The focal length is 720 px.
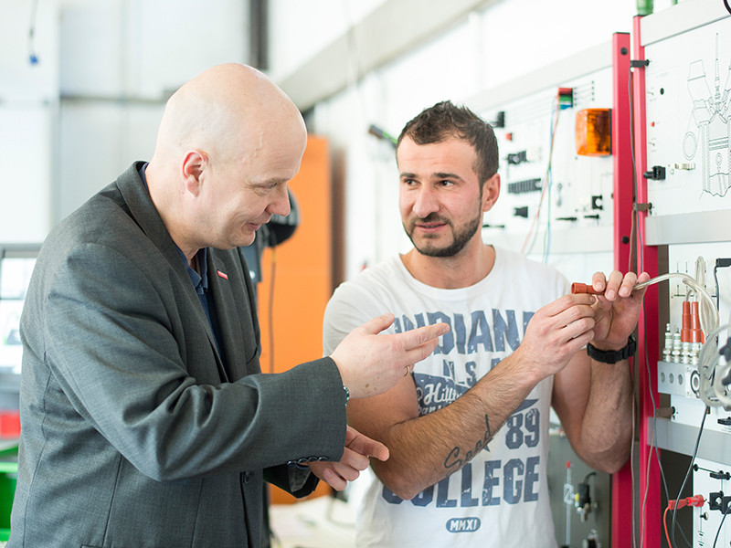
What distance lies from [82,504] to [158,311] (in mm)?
311

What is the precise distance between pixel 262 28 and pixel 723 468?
17.4 ft

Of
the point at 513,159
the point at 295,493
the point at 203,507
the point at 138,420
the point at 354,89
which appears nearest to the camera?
the point at 138,420

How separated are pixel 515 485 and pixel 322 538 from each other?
2.43 metres

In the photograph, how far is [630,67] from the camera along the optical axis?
1.65 m

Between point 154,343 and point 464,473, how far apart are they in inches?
32.1

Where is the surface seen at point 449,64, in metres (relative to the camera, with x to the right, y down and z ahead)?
(0.38, -0.95, 3.26)

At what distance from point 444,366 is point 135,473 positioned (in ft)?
2.48

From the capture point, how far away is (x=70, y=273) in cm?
102

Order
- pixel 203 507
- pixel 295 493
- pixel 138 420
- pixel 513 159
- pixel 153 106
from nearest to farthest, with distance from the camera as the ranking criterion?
pixel 138 420 → pixel 203 507 → pixel 295 493 → pixel 513 159 → pixel 153 106

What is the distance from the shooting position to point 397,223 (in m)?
3.73

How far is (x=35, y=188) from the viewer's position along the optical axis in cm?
461

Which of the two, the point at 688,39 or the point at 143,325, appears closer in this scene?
the point at 143,325

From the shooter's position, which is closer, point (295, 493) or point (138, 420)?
point (138, 420)

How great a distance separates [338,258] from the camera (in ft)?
16.0

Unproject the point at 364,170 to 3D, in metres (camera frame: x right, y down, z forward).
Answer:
(-0.01, -0.63, 4.35)

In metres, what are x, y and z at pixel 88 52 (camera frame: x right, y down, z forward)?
(-2.09, -1.67, 5.41)

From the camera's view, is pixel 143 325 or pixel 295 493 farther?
pixel 295 493

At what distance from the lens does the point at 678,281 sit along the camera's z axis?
5.06 ft

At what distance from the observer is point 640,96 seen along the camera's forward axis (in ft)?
5.35

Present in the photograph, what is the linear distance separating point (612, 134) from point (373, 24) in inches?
87.6

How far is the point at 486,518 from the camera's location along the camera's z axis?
5.04ft

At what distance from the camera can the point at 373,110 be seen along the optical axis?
412 centimetres
